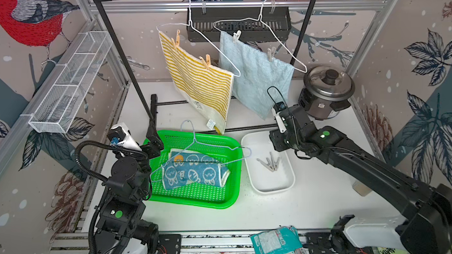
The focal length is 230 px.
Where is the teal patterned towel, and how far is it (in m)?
(183, 167), 0.880 m
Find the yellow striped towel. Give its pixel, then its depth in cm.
(208, 87), 85.7 cm
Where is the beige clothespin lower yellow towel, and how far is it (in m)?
(207, 62), 0.750 m
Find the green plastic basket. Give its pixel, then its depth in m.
(226, 145), 0.913 m
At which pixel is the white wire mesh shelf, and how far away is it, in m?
(52, 112), 0.715 m
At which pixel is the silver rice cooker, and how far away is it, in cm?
(326, 91), 94.5 cm
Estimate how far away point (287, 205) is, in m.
0.84
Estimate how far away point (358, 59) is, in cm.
113.8
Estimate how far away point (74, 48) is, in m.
0.84
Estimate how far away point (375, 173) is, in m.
0.48
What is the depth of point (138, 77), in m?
1.28
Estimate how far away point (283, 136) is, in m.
0.72
